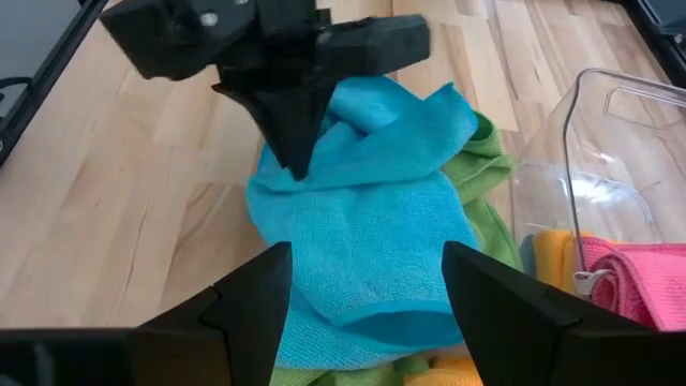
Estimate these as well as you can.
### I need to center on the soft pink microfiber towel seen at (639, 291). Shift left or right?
My answer: right.

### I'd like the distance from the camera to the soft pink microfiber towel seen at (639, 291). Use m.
Roughly 0.173 meters.

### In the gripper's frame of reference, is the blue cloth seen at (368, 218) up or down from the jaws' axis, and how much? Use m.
It's 0.041 meters down.

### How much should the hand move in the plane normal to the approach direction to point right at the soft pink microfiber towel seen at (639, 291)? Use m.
Go 0.141 meters right and 0.050 meters down.

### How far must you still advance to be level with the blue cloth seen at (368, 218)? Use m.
Roughly 0.118 meters ahead of the tips.

